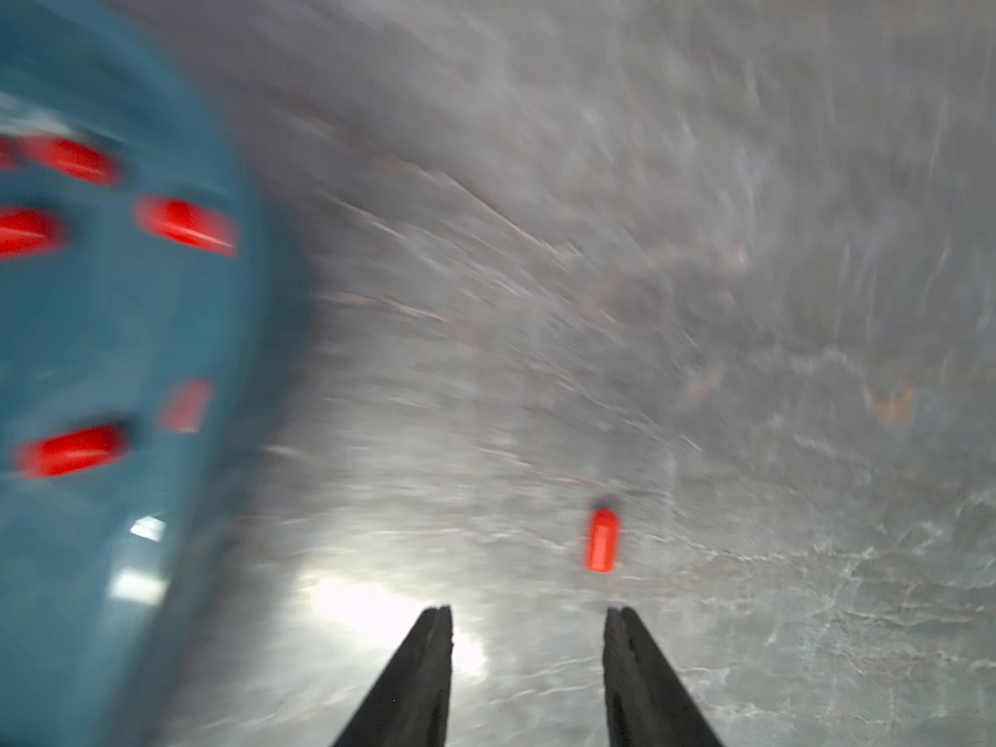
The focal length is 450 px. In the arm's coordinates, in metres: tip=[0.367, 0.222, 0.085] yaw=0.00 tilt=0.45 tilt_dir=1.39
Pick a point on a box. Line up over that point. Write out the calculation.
Box: pixel (94, 548)
Spot straight below the gripper: (508, 534)
Offset right in the picture ≈ -0.138 m
Offset up in the picture ≈ -0.001 m
Picture right, in the arm's axes = (cos(yaw), sin(yaw)) = (cos(0.00), sin(0.00)) = (1.000, 0.000)
Picture up, in the arm's axes = (-sin(yaw), cos(yaw)) = (0.000, 1.000)
Move = offset right × picture right + offset up × picture up = -0.138 × (1.000, 0.000) + (-0.001) × (0.000, 1.000) = (-0.138, -0.001) m
New position = tip + move = (0.367, 0.222) + (-0.138, -0.001) = (0.229, 0.221) m
Length of the move = √((-0.138)² + (-0.001)²) = 0.138 m
Lined up already (within 0.02 m)? 0.138 ≥ 0.02, so no
